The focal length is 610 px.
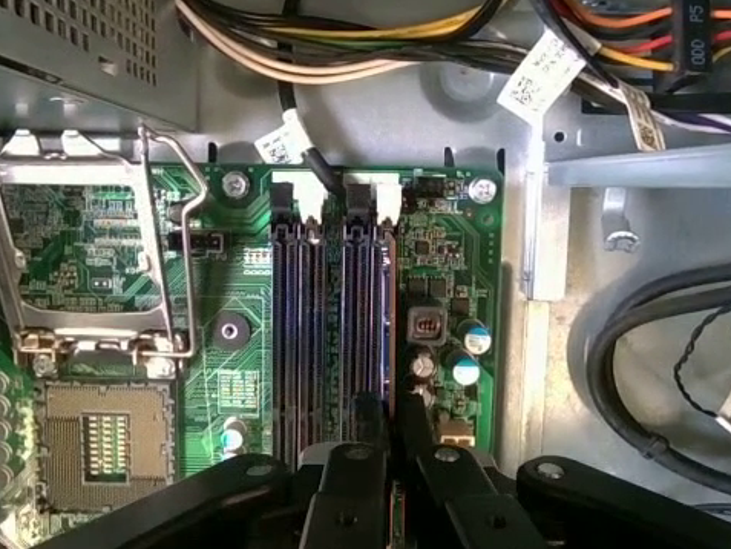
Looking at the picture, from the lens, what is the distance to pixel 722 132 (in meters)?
0.178

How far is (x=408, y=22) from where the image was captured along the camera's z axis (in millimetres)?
179

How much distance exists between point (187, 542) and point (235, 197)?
0.103m

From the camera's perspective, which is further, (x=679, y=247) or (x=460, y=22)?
(x=679, y=247)

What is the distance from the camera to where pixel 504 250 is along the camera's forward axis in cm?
19.0

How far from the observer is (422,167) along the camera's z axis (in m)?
0.177

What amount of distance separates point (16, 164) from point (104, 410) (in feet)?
0.253

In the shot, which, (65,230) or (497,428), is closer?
(65,230)

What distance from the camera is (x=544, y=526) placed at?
0.354 ft

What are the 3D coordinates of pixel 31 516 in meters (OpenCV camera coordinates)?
(-0.104, 0.075, 0.187)

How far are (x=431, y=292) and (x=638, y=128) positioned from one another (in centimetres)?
7.1

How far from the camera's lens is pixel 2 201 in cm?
15.5

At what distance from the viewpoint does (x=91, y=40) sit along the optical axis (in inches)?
4.10

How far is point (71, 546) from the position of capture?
85mm

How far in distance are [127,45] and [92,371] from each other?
0.334 ft

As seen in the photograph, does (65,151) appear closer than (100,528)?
No

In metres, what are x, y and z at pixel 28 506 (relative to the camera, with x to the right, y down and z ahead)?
(-0.105, 0.072, 0.187)

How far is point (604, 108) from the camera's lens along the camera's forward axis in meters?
0.177

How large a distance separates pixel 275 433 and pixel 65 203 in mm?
91

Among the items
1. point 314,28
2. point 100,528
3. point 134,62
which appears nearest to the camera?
point 100,528

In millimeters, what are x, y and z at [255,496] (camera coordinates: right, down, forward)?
(-18, 37, 102)

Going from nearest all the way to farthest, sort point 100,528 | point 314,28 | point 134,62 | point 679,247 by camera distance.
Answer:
point 100,528 < point 134,62 < point 314,28 < point 679,247

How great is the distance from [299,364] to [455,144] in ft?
0.267
